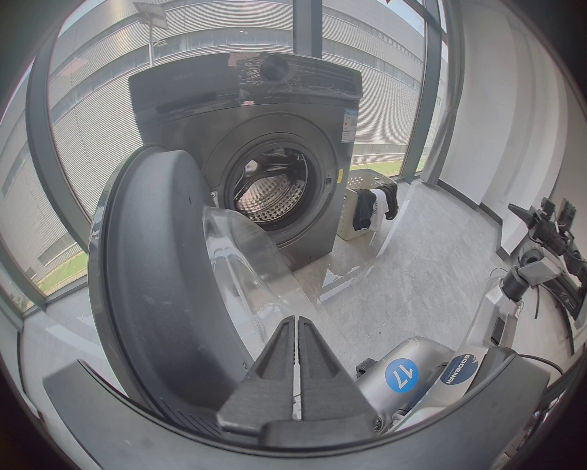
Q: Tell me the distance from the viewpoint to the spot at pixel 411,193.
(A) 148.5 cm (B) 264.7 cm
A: A
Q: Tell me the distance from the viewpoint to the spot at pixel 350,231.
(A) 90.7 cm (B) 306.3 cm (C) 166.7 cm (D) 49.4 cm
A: A
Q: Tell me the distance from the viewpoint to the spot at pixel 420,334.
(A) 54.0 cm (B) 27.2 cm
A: A
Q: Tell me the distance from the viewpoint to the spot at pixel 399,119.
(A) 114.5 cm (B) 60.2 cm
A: A
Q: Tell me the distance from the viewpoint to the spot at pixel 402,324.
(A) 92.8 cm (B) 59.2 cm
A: B
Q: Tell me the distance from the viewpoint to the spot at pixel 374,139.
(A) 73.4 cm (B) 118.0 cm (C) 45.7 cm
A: B
